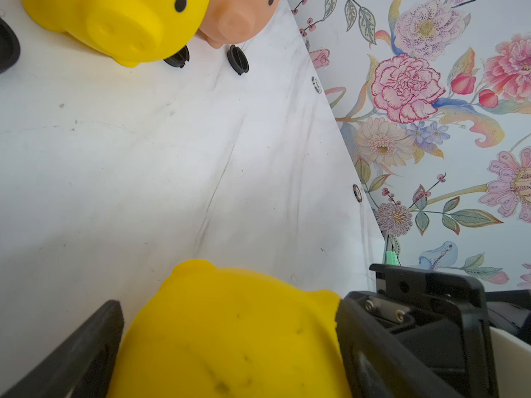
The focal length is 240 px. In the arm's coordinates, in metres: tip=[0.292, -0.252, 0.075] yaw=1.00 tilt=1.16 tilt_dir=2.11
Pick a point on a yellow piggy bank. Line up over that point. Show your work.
Yellow piggy bank: at (132, 11)
Going straight down, the gripper lands at: (230, 315)
Error right in the picture ≈ -0.061 m
Error up in the picture ≈ 0.118 m
Picture right, in the arm's axes = (cos(yaw), sin(yaw)) = (cos(1.00), sin(1.00)) = (0.540, 0.841)
Picture up, in the arm's axes = (-sin(yaw), cos(yaw)) = (-0.841, 0.540)
Move = error right × picture right + error up × picture up = -0.061 × (0.540, 0.841) + 0.118 × (-0.841, 0.540) = (-0.132, 0.012) m
Target = tip + move = (0.292, -0.252) + (-0.132, 0.012) = (0.160, -0.240) m
Length of the move = √((-0.132)² + 0.012²) = 0.133 m
Lined up before moving (within 0.02 m)? 0.133 ≥ 0.02, so no
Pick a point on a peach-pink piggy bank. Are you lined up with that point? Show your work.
Peach-pink piggy bank: at (244, 4)
Going straight down, the gripper lands at: (230, 315)
Error right in the picture ≈ 0.017 m
Error up in the picture ≈ 0.220 m
Picture right, in the arm's axes = (cos(yaw), sin(yaw)) = (cos(1.00), sin(1.00)) = (0.540, 0.841)
Picture up, in the arm's axes = (-sin(yaw), cos(yaw)) = (-0.841, 0.540)
Move = error right × picture right + error up × picture up = 0.017 × (0.540, 0.841) + 0.220 × (-0.841, 0.540) = (-0.176, 0.133) m
Target = tip + move = (0.292, -0.252) + (-0.176, 0.133) = (0.116, -0.119) m
Length of the move = √((-0.176)² + 0.133²) = 0.221 m
Lined up (within 0.02 m)? 0.221 ≥ 0.02, so no
